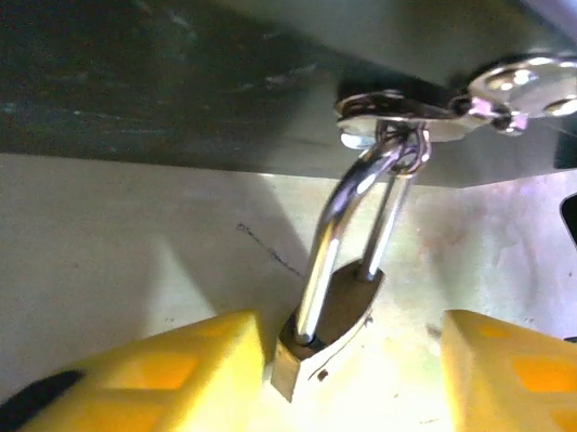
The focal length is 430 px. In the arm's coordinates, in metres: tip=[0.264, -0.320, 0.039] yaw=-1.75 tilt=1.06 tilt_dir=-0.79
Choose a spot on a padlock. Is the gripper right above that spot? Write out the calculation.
Padlock: pixel (330, 329)
Where the gripper would land: (351, 304)
Offset right in the picture ≈ -0.005 m
Offset up in the picture ≈ -0.005 m
Picture right, in the arm's axes = (cos(yaw), sin(yaw)) = (cos(-1.75), sin(-1.75)) = (-0.178, -0.984)
Picture up, in the arm's axes = (-sin(yaw), cos(yaw)) = (0.984, -0.178)
Move = offset right × picture right + offset up × picture up = -0.005 × (-0.178, -0.984) + (-0.005) × (0.984, -0.178) = (-0.004, 0.006) m
Goal = tip + move = (0.264, -0.320) + (-0.004, 0.006) = (0.260, -0.314) m
Distance to move = √((-0.004)² + 0.006²) = 0.007 m
Lined up (within 0.02 m)? 0.007 < 0.02, so yes
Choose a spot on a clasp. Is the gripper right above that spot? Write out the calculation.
Clasp: pixel (433, 113)
Where the gripper would land: (351, 304)
Offset right in the picture ≈ -0.025 m, ignoring height (the point only appears right of the landing spot because of the viewpoint)
Offset up in the picture ≈ 0.026 m
Picture right, in the arm's axes = (cos(yaw), sin(yaw)) = (cos(-1.75), sin(-1.75)) = (-0.178, -0.984)
Picture up, in the arm's axes = (-sin(yaw), cos(yaw)) = (0.984, -0.178)
Move = offset right × picture right + offset up × picture up = -0.025 × (-0.178, -0.984) + 0.026 × (0.984, -0.178) = (0.030, 0.020) m
Goal = tip + move = (0.264, -0.320) + (0.030, 0.020) = (0.294, -0.300) m
Distance to move = √(0.030² + 0.020²) = 0.036 m
Lined up (within 0.02 m)? 0.036 ≥ 0.02, so no
